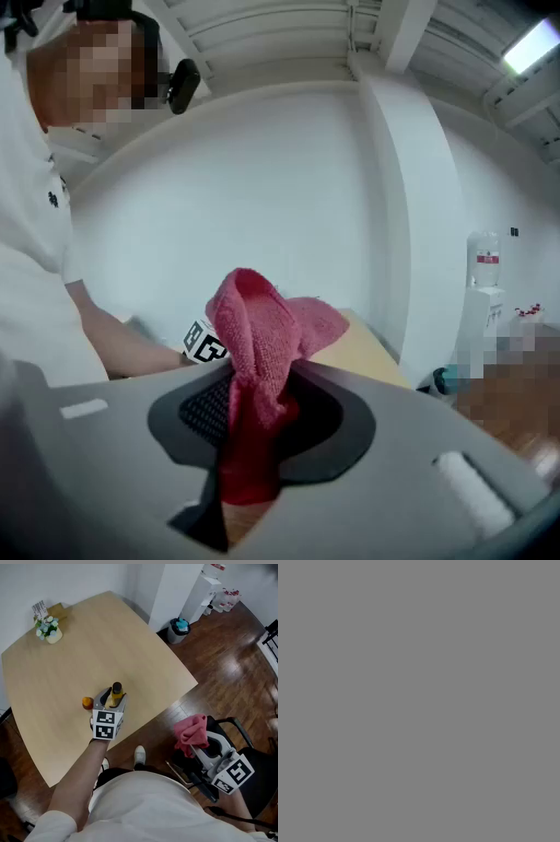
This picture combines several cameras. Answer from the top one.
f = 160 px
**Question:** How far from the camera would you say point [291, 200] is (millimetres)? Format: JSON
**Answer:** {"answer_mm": 1125}

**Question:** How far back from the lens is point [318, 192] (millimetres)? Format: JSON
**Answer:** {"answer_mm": 1100}

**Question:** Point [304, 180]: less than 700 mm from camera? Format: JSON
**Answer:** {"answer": false}

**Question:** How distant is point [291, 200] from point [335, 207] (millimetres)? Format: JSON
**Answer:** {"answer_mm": 317}

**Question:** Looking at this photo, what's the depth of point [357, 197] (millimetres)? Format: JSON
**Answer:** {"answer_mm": 1076}

